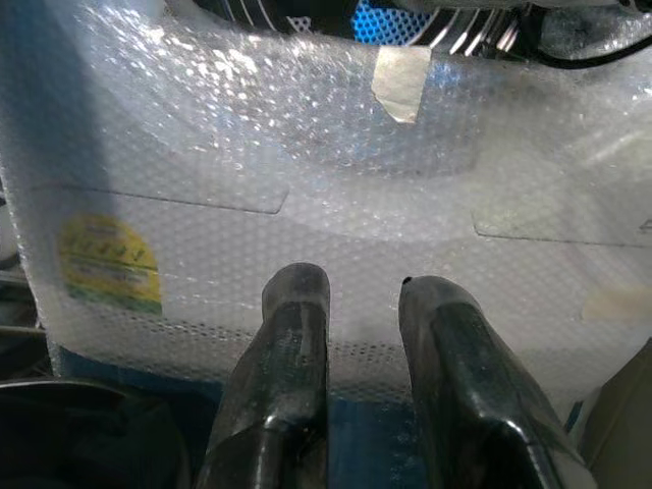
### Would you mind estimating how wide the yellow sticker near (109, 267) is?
about 7.7 cm

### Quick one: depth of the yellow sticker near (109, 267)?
about 31.4 cm

